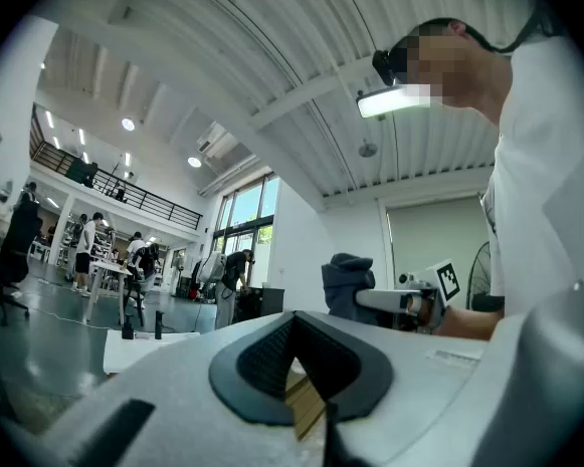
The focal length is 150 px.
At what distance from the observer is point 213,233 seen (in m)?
5.643

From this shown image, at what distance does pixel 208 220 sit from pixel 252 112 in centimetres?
549.9

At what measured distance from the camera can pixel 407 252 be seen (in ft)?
6.855

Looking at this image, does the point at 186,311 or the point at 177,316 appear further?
the point at 186,311

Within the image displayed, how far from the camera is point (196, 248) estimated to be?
5.744 m

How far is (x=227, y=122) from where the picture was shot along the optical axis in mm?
1290

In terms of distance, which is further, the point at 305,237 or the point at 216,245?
the point at 216,245

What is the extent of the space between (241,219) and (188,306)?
3.208 meters

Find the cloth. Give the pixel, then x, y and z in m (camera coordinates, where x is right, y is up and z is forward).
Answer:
(349, 285), at (0.078, -0.070, 0.192)

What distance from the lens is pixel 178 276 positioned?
190.10 inches

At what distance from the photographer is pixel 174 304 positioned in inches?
127.45

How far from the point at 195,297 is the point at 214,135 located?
543.4cm

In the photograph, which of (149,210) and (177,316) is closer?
(177,316)

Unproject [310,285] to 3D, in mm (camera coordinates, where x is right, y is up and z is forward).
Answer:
(330, -944, 2632)

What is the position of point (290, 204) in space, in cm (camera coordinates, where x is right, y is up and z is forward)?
(-2.2, 69.6, 357.3)

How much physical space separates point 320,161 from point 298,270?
1.968 meters

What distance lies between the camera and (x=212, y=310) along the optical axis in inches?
134.65

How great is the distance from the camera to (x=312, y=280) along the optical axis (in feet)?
8.691
